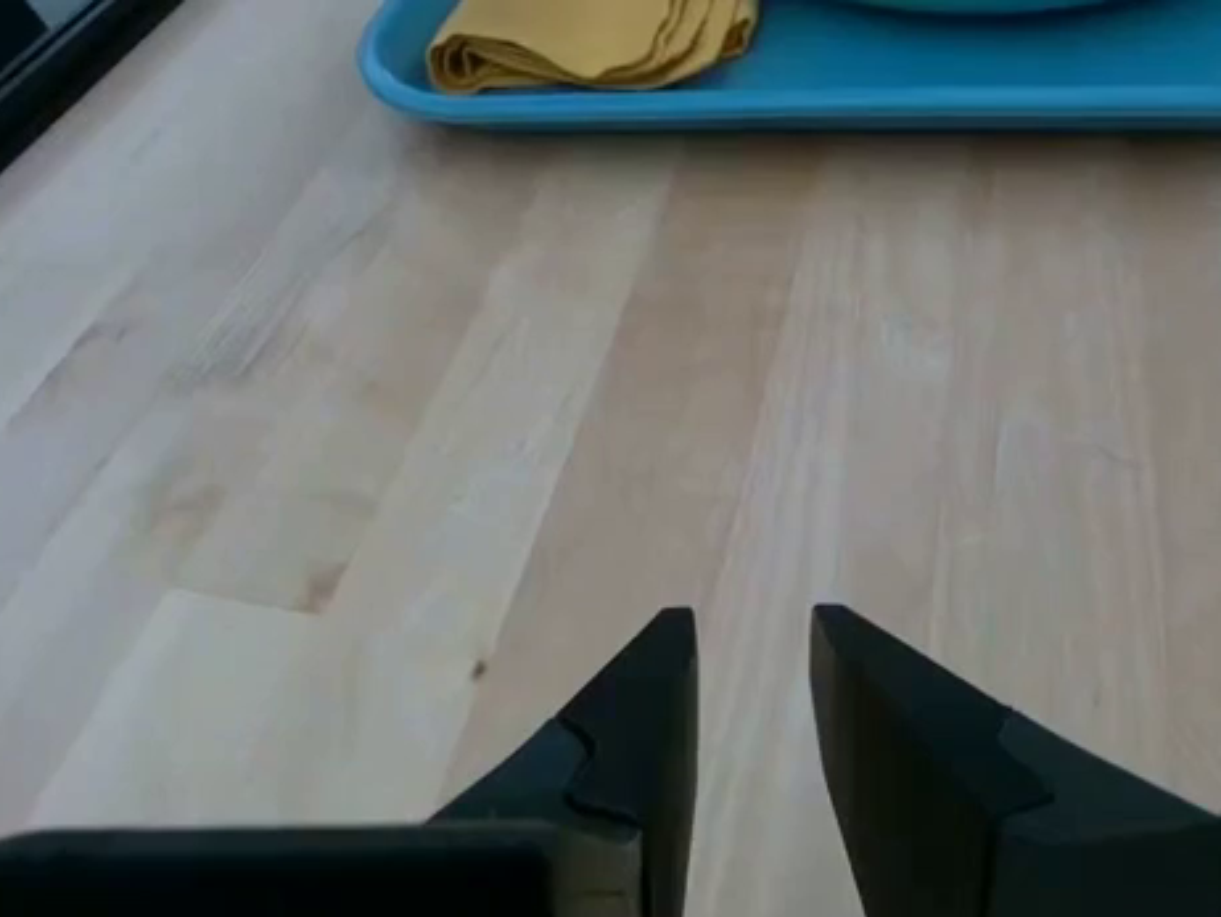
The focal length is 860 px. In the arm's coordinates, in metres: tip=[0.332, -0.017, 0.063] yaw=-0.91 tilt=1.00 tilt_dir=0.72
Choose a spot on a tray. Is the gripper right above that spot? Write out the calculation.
Tray: at (1166, 64)
Going straight down, the gripper lands at: (759, 810)
Gap right in the image ≈ 0.149 m
Gap up in the image ≈ 0.224 m
Image right, in the arm's axes = (cos(yaw), sin(yaw)) = (cos(-0.91), sin(-0.91)) = (0.614, -0.790)
Image up, in the arm's axes = (-sin(yaw), cos(yaw)) = (0.790, 0.614)
Move = gap right × image right + gap up × image up = 0.149 × (0.614, -0.790) + 0.224 × (0.790, 0.614) = (0.268, 0.020) m
New position = tip + move = (0.332, -0.017) + (0.268, 0.020) = (0.600, 0.003) m
Distance to move = √(0.268² + 0.020²) = 0.269 m
Lined up (within 0.02 m)? 0.269 ≥ 0.02, so no
